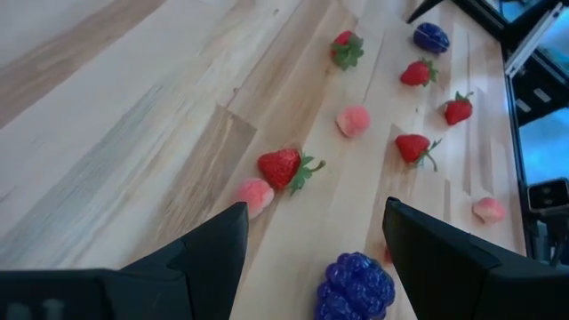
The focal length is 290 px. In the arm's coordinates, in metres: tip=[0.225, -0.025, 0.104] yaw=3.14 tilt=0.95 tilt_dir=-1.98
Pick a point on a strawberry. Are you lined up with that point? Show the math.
Strawberry: pixel (284, 166)
Where the gripper would land if lowered vertically: (223, 260)
Error right in the picture ≈ 0.033 m
Error up in the picture ≈ 0.068 m
Picture right, in the arm's axes = (cos(yaw), sin(yaw)) = (cos(3.14), sin(3.14)) = (-1.000, 0.002)
Picture up, in the arm's axes = (-sin(yaw), cos(yaw)) = (-0.002, -1.000)
Move = error right * picture right + error up * picture up = 0.033 * (-1.000, 0.002) + 0.068 * (-0.002, -1.000) = (-0.033, -0.068) m
New position = tip + move = (0.225, -0.025) + (-0.033, -0.068) = (0.192, -0.093) m
Distance to move = sqrt((-0.033)^2 + (-0.068)^2) = 0.076 m
Lined up (within 0.02 m)? 0.076 >= 0.02, so no
